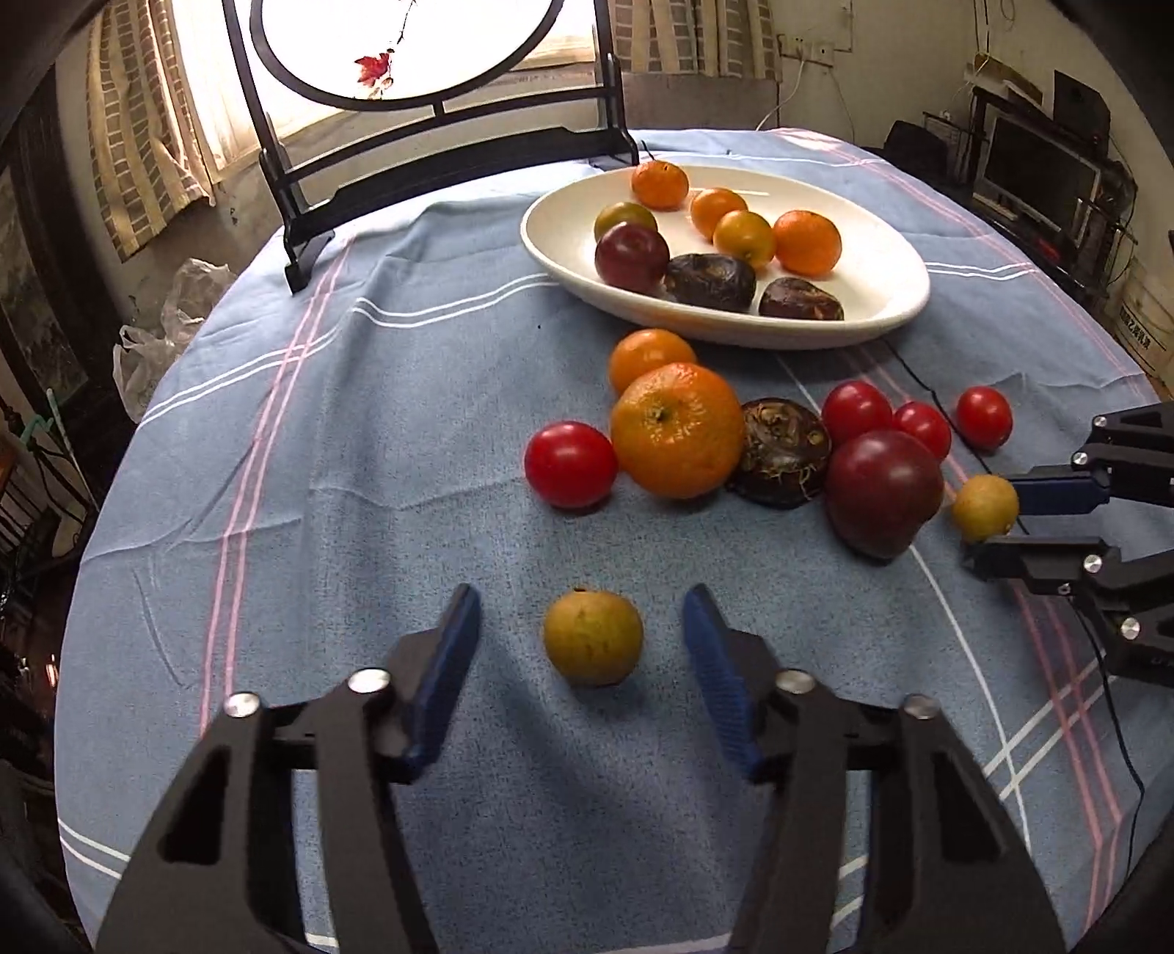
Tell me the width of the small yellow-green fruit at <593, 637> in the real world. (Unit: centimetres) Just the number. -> 2.6
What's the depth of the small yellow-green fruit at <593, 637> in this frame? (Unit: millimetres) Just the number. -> 106
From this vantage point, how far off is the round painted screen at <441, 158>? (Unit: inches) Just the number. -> 13.5
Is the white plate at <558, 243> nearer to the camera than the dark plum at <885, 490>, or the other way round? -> dark plum
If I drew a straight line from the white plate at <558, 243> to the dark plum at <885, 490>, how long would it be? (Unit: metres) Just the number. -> 0.227
